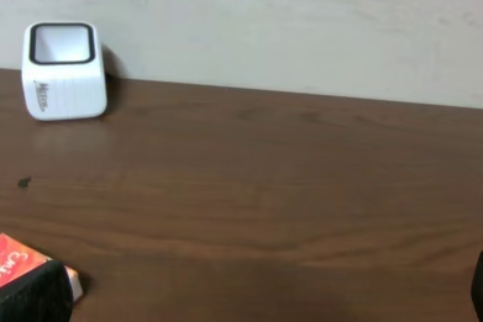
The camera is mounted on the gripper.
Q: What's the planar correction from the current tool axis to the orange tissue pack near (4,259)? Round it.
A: Left: 17 cm, down: 11 cm.
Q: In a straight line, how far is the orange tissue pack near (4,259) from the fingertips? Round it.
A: 24 cm.
